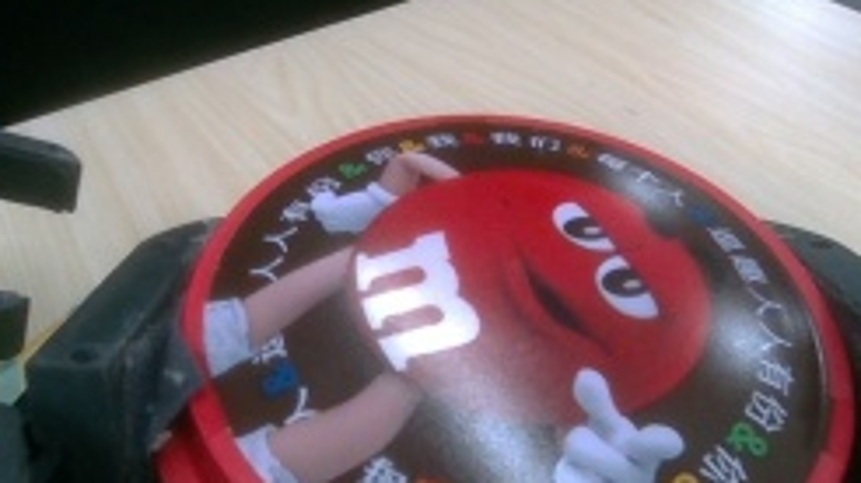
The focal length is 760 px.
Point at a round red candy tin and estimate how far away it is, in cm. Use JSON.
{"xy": [512, 439], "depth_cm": 6.7}
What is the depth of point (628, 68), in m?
0.450
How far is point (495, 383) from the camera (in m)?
0.071
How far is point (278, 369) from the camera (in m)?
0.072
